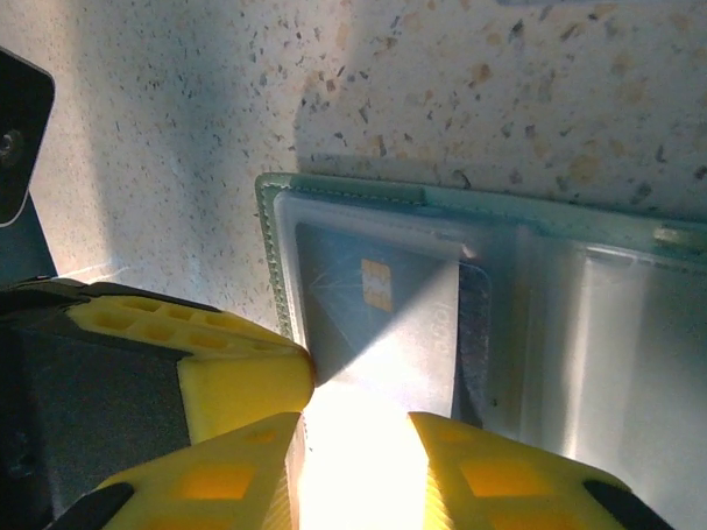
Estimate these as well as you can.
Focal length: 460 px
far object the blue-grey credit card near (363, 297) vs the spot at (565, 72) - The blue-grey credit card near (363, 297)
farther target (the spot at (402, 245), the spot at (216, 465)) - The spot at (402, 245)
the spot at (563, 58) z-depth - 70 millimeters
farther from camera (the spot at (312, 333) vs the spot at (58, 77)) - The spot at (58, 77)
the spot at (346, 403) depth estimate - 126 millimeters
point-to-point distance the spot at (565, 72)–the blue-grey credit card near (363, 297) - 58 millimeters
